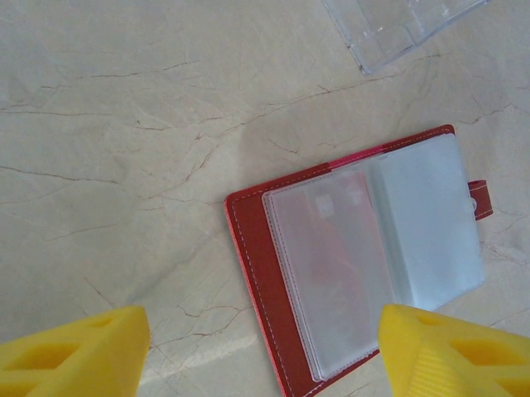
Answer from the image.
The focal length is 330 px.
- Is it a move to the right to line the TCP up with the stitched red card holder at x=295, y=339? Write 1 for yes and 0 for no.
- 1
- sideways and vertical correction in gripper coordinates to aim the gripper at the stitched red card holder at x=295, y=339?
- 0.6in right / 2.1in down
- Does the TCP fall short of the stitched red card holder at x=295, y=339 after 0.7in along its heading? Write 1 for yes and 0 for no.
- 1
